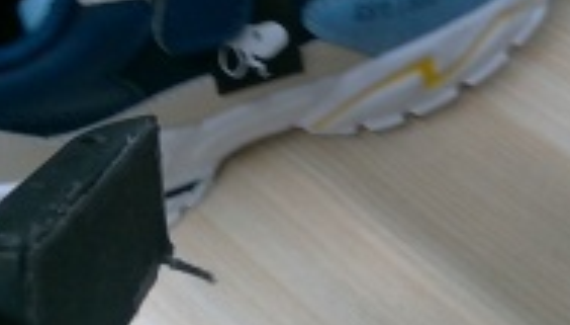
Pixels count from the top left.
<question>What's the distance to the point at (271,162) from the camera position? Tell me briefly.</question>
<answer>207 millimeters from the camera.</answer>
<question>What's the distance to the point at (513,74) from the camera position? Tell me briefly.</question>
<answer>199 millimeters from the camera.</answer>
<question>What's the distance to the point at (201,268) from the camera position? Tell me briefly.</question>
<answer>197 millimeters from the camera.</answer>
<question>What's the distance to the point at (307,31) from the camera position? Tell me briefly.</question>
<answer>160 millimeters from the camera.</answer>
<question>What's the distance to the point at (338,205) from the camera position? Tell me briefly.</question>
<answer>196 millimeters from the camera.</answer>
